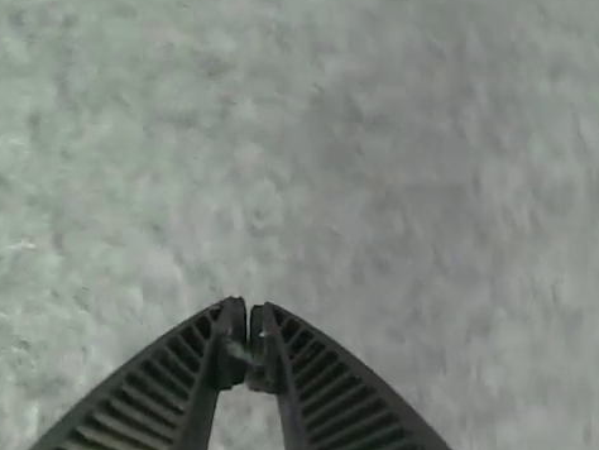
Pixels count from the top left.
the surface at column 234, row 66 distance from viewpoint = 23 centimeters
the surface at column 202, row 259 z distance from camera = 22 centimeters
foreground pick, the surface at column 209, row 365 vs the surface at column 430, row 133 = the surface at column 209, row 365
real distance the surface at column 451, row 307 to the surface at column 234, row 66 = 13 centimeters
the surface at column 417, row 384 depth value = 23 centimeters
the surface at column 427, row 4 depth estimate = 24 centimeters
